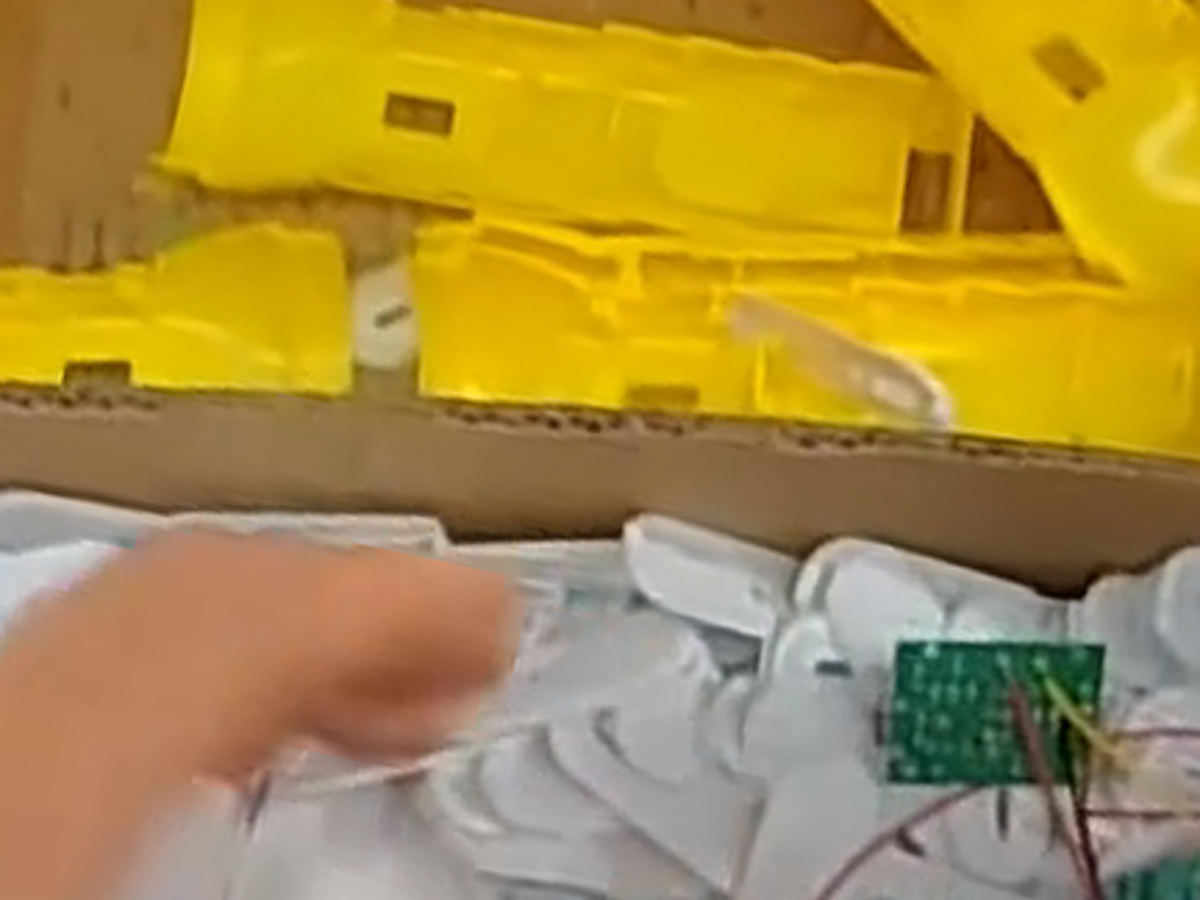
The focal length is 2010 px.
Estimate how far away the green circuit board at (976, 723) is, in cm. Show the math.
Endpoints: (879, 713), (1096, 713)
Actual span ≈ 3.6 cm
Span in the image = 1096 - 879 = 217 px
Distance from the camera = focal length × actual span / span in the image = 2010 × 3.6 / 217 = 33.3 cm
